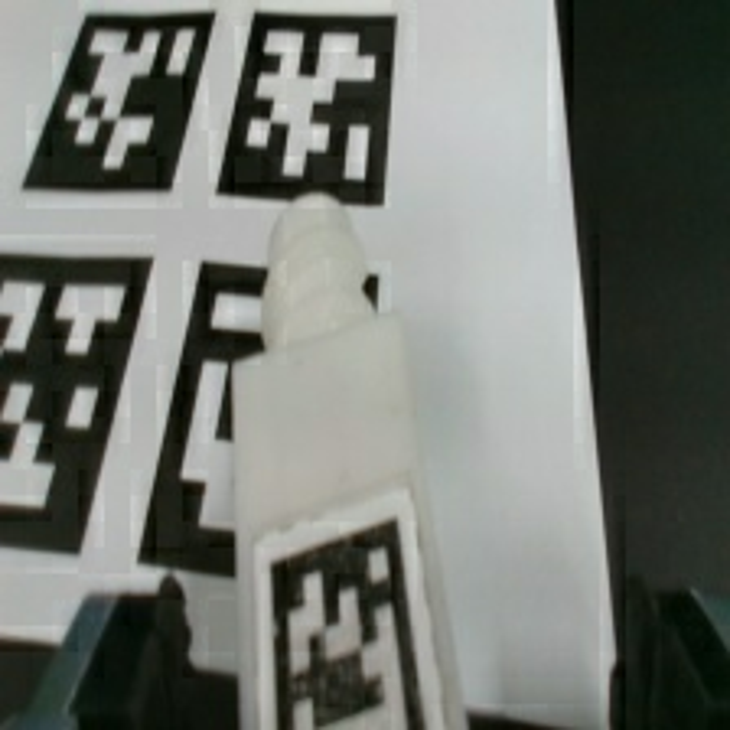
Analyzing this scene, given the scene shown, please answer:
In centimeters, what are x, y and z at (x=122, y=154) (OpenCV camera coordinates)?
(-7.5, -3.5, 15.6)

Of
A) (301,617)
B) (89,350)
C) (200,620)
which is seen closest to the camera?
(301,617)

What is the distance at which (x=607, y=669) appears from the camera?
98 millimetres

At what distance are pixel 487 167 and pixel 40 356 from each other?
0.121 metres

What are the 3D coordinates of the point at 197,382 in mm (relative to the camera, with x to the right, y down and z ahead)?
(-42, 3, 126)

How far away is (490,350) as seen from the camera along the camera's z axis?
0.124 meters

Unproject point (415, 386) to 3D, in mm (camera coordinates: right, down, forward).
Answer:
(11, 4, 122)

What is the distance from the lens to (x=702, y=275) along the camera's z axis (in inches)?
5.01

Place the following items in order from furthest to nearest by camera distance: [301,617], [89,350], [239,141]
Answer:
[239,141] → [89,350] → [301,617]

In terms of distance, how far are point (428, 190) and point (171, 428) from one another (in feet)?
0.247

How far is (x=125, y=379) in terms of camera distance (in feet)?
0.420

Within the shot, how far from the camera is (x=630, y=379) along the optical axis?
0.119m

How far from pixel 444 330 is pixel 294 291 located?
0.137 feet

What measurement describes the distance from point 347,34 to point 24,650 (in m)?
0.129

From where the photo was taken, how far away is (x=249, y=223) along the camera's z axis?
0.143 m

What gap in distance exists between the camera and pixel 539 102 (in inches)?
5.95

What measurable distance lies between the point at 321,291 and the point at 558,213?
0.071 metres

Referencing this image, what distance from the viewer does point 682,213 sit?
13.4cm

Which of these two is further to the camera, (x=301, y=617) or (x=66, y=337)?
(x=66, y=337)

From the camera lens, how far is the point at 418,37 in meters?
0.165

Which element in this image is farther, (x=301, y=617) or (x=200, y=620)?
(x=200, y=620)

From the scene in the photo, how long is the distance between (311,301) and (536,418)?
0.176ft

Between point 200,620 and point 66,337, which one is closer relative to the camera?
point 200,620
